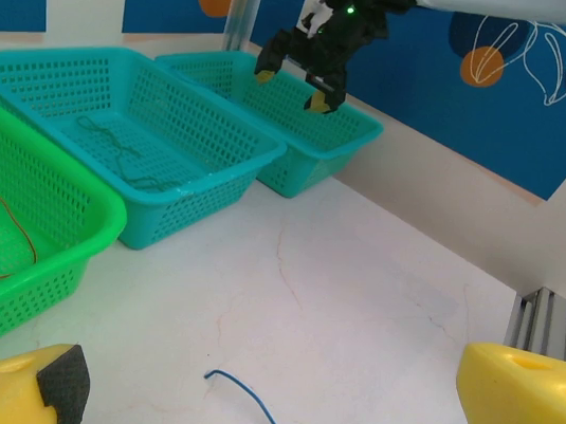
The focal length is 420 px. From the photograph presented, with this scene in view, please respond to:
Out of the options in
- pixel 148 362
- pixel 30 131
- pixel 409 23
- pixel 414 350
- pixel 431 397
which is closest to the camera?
pixel 148 362

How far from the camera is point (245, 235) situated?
0.550 meters

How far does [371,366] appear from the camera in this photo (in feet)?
1.456

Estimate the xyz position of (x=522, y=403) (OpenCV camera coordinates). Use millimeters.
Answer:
(42, 33, 74)

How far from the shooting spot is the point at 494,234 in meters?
0.713

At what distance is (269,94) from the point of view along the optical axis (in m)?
0.847

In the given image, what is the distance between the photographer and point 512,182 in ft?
2.211

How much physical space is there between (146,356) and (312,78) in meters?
0.426

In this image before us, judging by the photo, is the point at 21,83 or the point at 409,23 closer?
the point at 21,83

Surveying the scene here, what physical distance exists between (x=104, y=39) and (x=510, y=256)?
2.462 feet

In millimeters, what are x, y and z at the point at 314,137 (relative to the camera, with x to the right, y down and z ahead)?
(61, -145, 818)

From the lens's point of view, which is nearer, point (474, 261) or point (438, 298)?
point (438, 298)

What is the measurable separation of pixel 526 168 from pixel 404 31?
0.967 ft

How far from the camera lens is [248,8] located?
0.827 metres

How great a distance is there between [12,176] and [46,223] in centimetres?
6.4

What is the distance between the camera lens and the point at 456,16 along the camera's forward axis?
64.6cm

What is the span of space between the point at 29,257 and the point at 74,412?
377 mm

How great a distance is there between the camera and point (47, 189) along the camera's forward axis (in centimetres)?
40.3

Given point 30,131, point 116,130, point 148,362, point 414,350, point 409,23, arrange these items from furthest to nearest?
point 409,23 > point 116,130 > point 414,350 > point 30,131 > point 148,362

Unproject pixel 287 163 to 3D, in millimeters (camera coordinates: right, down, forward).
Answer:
(6, -71, 610)

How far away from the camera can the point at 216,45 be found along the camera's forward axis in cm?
85.0

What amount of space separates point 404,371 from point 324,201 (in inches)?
12.04

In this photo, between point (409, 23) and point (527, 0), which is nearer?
point (527, 0)
